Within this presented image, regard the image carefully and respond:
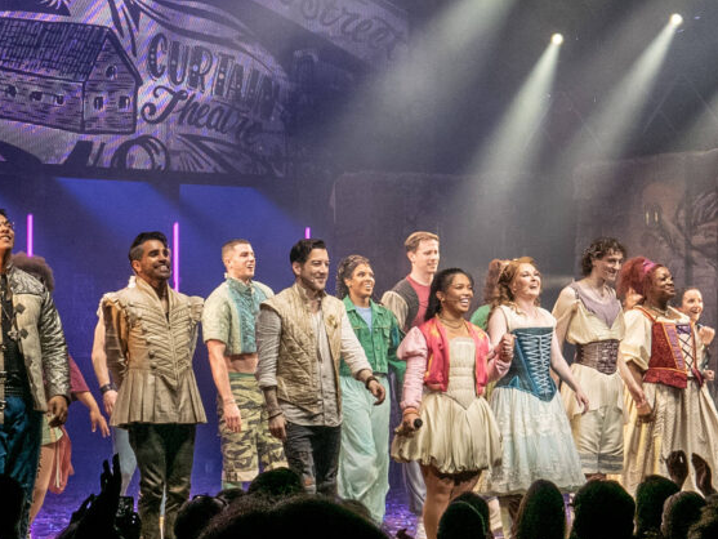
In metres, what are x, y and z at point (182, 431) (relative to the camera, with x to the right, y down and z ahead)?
(-0.91, 0.84, 6.24)

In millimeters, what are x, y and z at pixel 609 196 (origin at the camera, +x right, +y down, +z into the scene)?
(2282, -662, 11527)

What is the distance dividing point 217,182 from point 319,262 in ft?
12.2

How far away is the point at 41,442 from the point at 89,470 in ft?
16.5

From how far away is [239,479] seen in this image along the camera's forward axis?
689 centimetres

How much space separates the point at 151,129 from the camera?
378 inches

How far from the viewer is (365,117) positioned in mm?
10846

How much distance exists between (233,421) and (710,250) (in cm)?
581

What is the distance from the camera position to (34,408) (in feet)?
18.6

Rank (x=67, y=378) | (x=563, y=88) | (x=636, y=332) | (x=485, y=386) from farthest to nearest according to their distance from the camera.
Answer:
1. (x=563, y=88)
2. (x=636, y=332)
3. (x=485, y=386)
4. (x=67, y=378)

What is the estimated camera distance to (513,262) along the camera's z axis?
7012mm

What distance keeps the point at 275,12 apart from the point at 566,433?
4.84 m

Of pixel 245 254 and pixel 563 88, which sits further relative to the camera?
pixel 563 88

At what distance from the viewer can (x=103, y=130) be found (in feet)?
31.0

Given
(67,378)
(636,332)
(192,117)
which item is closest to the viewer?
(67,378)

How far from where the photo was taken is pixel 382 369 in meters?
7.60

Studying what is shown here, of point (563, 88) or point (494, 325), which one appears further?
point (563, 88)

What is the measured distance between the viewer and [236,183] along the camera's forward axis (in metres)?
10.2

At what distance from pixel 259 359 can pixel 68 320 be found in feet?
15.6

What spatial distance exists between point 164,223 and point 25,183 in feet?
4.67

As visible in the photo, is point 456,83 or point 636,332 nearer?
point 636,332

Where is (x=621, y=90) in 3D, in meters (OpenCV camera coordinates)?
(2.40, -1.63, 11.60)

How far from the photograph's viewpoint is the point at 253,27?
33.2 feet
